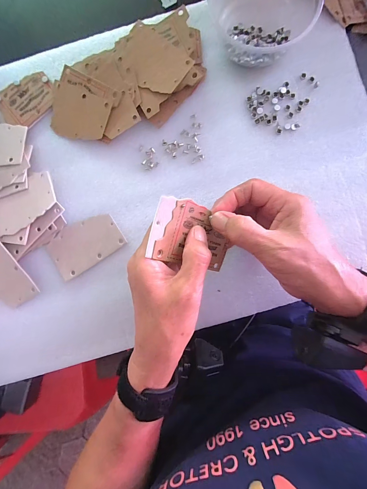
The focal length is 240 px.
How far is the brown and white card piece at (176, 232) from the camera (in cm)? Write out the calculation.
Edge pixels: (150, 230), (229, 247)
Real size: about 7.2 cm
Apparent size = sqrt((229 - 150)^2 + (247 - 230)^2) = 81 px
Depth = focal length * real size / apparent size = 240 * 7.2 / 81 = 21.3 cm
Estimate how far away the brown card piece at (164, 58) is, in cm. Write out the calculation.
Edge pixels: (128, 36), (186, 76)
Real size: about 7.7 cm
Apparent size = sqrt((186 - 128)^2 + (76 - 36)^2) = 70 px
Depth = focal length * real size / apparent size = 240 * 7.7 / 70 = 26.4 cm
